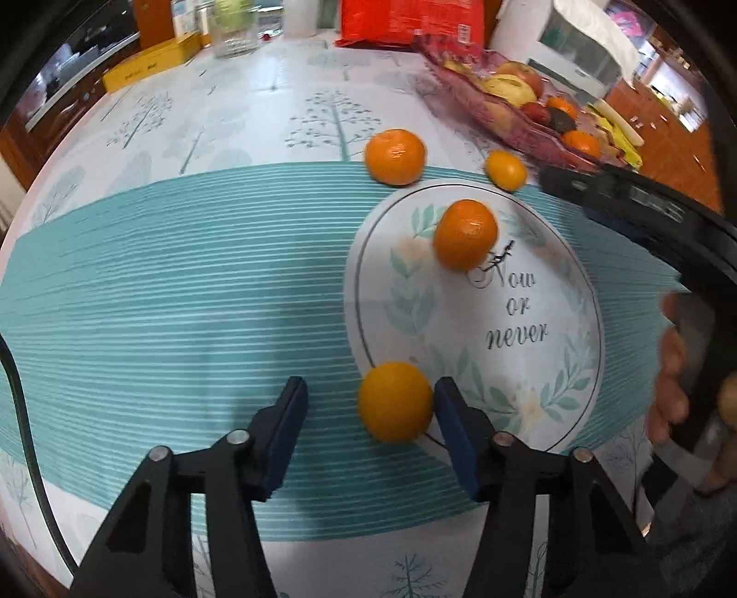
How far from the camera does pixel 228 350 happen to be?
0.127m

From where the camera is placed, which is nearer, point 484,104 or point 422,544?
point 422,544

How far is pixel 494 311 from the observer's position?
0.157 m

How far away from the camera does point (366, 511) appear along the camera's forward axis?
110 mm

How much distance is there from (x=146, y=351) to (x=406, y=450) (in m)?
0.146

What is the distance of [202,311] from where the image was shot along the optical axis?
0.131 meters

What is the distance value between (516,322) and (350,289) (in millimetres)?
102

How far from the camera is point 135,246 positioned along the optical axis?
13.7 cm

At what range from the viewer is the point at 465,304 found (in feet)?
0.510

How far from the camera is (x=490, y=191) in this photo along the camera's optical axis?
0.650 feet

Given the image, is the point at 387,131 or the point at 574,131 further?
the point at 574,131

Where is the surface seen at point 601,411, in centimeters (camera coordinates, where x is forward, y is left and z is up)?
(14.4, -17.1, -7.3)

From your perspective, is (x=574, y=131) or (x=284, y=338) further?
(x=574, y=131)

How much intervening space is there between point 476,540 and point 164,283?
22.8 cm

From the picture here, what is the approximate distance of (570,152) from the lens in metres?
0.144

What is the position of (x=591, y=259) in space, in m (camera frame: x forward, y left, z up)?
(0.195, -0.204, 0.048)

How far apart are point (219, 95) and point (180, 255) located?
218 mm
